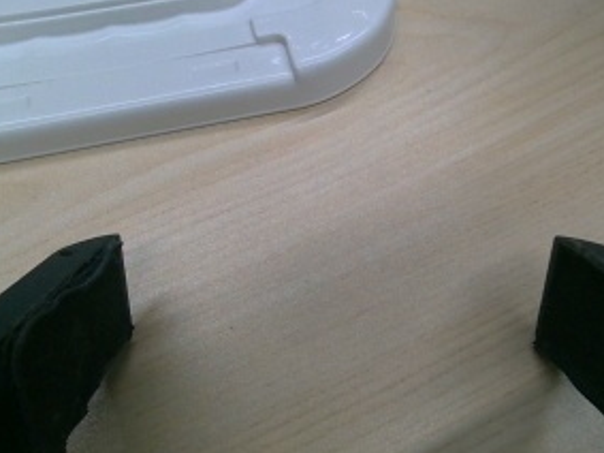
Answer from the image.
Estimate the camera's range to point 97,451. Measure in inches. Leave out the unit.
3.5
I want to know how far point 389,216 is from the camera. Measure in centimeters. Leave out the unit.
11.4
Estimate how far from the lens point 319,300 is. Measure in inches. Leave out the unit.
4.1
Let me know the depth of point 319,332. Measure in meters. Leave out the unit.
0.101
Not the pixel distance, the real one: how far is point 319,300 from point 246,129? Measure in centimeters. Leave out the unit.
5.2
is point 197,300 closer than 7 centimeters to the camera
Nope
